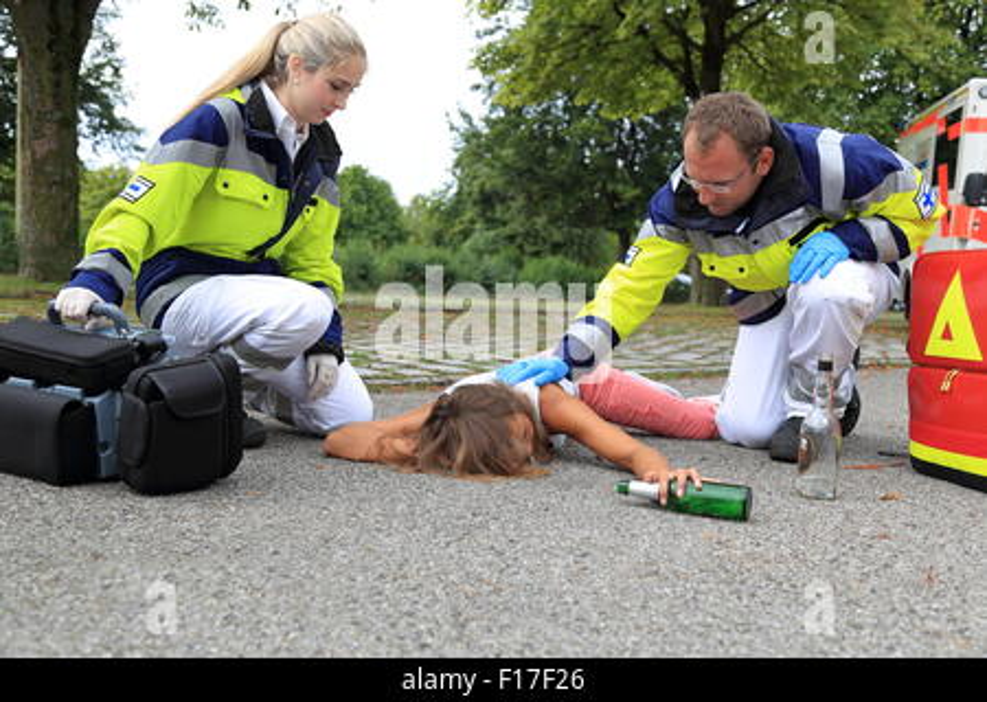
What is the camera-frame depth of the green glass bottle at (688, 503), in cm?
261.9
